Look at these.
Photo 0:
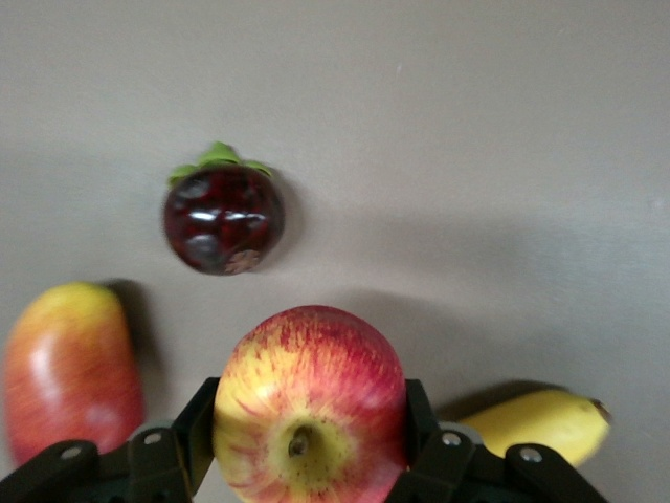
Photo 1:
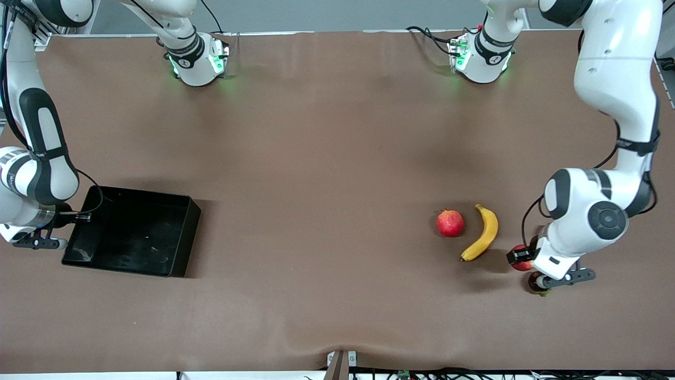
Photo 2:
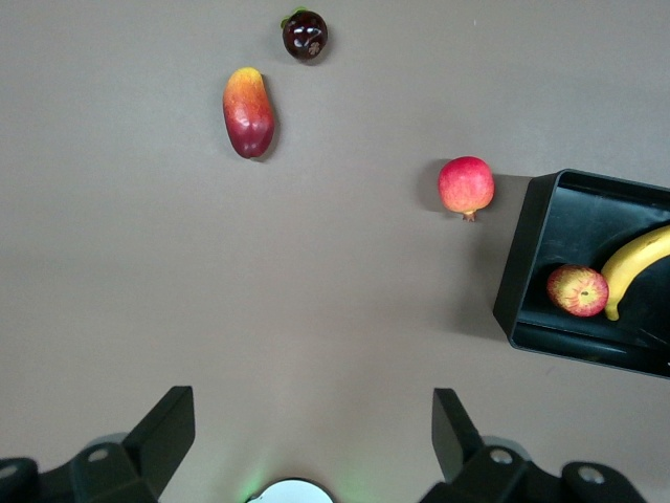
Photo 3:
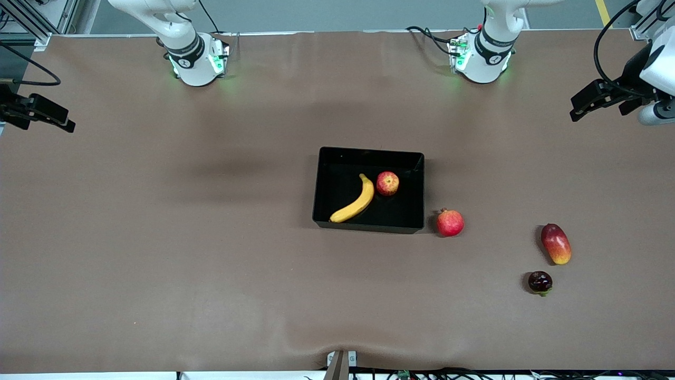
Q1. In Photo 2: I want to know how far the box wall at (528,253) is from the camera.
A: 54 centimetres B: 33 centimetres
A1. A

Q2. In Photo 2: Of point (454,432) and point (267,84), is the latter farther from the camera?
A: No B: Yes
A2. B

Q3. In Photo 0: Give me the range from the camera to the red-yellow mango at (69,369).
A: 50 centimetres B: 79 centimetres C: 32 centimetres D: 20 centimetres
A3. D

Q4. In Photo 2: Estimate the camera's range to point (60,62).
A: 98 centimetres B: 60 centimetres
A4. B

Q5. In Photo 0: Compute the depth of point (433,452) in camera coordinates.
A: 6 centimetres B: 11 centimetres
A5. B

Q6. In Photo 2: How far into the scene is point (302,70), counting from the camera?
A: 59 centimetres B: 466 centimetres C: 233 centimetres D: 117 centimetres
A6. A

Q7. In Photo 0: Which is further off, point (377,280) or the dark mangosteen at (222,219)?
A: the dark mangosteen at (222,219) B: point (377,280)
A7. B

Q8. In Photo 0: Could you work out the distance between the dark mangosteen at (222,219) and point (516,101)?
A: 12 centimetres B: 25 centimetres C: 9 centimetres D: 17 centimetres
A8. D

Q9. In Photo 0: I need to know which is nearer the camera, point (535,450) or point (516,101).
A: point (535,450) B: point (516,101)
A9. A

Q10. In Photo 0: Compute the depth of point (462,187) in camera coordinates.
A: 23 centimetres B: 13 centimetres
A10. A

